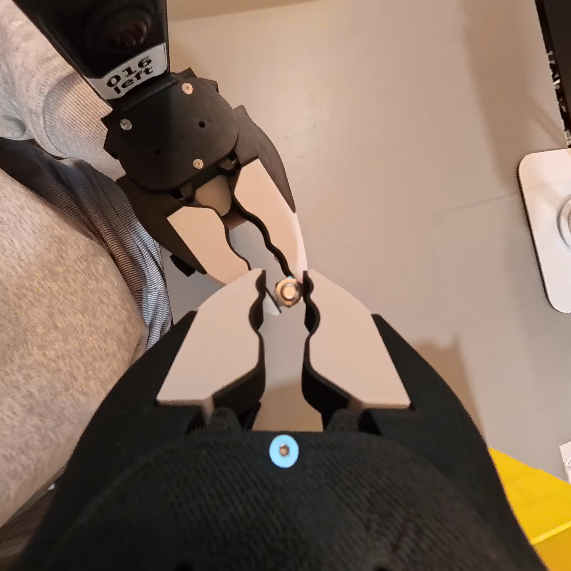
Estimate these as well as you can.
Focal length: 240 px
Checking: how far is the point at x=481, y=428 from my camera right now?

I'd estimate 30.3 centimeters.

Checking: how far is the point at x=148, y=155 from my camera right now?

I'd estimate 13.7 centimeters.

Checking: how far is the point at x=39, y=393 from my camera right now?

I'd estimate 18.5 centimeters.

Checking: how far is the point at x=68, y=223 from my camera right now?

I'd estimate 24.3 centimeters.

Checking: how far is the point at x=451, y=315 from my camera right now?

I'd estimate 30.7 centimeters.

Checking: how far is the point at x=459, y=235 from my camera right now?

I'd estimate 31.6 centimeters.

